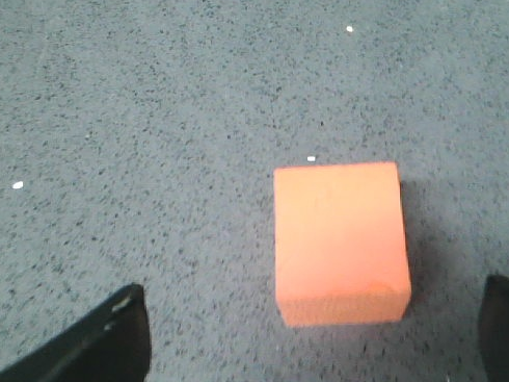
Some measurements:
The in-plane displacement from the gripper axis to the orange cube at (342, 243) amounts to 1.0 centimetres right and 3.7 centimetres down.
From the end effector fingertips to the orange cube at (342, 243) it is 11.3 centimetres.
